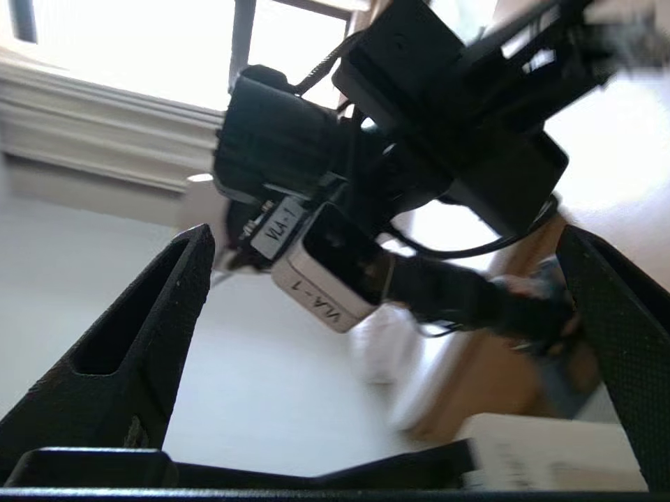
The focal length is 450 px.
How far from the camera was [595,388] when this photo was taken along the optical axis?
519mm

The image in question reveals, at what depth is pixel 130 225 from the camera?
2644mm

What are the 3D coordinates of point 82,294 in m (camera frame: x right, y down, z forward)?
(-1.177, 0.203, 2.142)

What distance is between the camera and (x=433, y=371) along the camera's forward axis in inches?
65.77

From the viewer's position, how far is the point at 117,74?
2.41 meters

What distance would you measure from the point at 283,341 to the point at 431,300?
1.74 meters

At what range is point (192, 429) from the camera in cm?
174.6

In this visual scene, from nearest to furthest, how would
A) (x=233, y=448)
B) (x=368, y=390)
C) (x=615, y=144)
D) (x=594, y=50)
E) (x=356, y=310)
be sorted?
1. (x=594, y=50)
2. (x=356, y=310)
3. (x=615, y=144)
4. (x=233, y=448)
5. (x=368, y=390)

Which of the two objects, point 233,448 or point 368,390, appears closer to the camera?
point 233,448

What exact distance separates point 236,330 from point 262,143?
205.0cm

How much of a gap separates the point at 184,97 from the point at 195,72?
18.9 centimetres

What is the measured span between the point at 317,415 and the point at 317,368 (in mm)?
260

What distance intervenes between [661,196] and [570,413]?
10.94 inches

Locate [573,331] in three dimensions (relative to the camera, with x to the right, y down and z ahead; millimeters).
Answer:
(311, 105, 580)

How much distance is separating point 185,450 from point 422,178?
1757 millimetres

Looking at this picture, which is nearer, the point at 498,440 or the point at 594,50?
the point at 594,50

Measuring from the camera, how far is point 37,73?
7.469ft

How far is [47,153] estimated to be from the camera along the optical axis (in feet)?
8.23

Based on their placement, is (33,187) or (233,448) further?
(33,187)

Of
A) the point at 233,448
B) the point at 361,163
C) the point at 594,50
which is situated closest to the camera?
the point at 594,50

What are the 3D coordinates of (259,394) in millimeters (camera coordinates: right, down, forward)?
(-326, 617, 1948)

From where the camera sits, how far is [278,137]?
0.26 meters

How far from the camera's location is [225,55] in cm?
245.5
